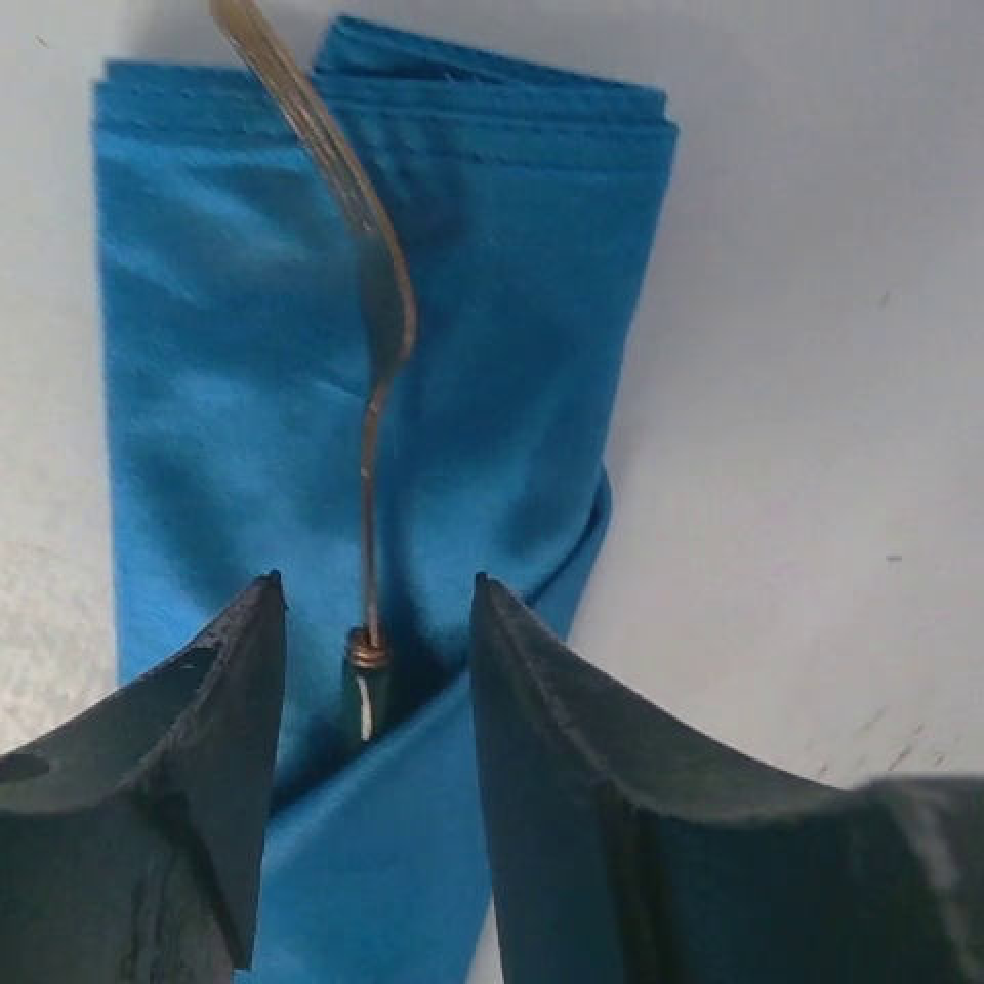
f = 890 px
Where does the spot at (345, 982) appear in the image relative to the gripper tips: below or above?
Below.
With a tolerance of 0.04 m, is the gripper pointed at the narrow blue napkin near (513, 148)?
Nope.
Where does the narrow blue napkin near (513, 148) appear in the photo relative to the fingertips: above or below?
Above.
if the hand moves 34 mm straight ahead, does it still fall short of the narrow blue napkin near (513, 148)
Yep.
